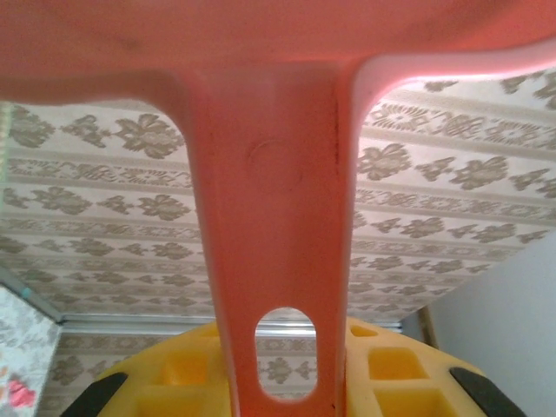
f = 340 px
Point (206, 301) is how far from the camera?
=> 32.9in
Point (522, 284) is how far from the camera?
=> 65.8in
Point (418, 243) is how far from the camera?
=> 23.6in
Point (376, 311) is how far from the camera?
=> 37.1in
